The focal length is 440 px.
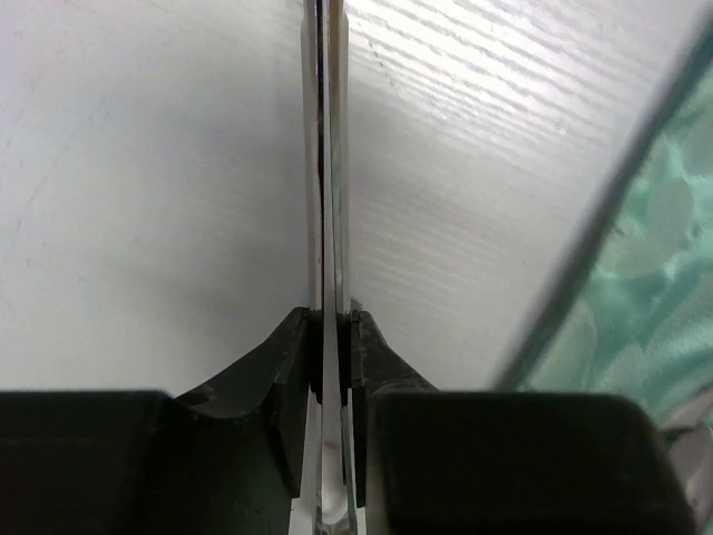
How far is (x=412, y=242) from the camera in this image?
140 mm

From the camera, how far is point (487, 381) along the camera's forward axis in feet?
0.520

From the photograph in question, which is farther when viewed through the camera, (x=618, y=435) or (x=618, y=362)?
(x=618, y=362)

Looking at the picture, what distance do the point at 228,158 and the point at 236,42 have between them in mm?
32

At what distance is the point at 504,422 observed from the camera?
0.032 meters

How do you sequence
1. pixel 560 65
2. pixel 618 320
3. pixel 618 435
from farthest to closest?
pixel 618 320 > pixel 560 65 > pixel 618 435

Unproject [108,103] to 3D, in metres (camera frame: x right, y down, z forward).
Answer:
(-0.070, -0.049, 0.127)

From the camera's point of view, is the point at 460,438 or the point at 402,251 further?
the point at 402,251

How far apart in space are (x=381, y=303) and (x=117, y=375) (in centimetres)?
10.2

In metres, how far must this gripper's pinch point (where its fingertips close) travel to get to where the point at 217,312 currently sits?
0.040

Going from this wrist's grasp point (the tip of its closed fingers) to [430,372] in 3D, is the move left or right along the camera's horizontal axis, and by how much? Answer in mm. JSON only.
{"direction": "right", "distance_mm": 35}

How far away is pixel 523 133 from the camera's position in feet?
0.419

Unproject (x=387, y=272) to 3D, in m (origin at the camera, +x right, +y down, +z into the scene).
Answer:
(0.013, 0.000, 0.145)

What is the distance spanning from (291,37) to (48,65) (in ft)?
0.230

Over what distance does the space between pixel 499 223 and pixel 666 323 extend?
6.7cm

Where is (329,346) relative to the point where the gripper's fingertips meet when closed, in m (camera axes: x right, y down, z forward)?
(-0.001, 0.009, 0.001)

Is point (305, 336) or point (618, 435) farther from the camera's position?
point (305, 336)

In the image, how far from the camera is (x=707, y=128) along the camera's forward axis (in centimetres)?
12.1

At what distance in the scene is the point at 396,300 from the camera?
5.83 inches

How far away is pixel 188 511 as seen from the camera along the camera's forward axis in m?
0.051

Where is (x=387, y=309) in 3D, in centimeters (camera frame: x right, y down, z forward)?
(1.3, 1.3, 15.0)

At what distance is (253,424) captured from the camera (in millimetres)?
68

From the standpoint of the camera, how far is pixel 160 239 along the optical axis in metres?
0.142

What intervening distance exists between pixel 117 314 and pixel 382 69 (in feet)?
0.392

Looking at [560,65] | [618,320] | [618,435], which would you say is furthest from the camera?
[618,320]

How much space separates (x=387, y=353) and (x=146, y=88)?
3.98 inches

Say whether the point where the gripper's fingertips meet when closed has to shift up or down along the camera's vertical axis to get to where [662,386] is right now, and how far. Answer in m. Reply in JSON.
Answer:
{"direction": "down", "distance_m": 0.024}
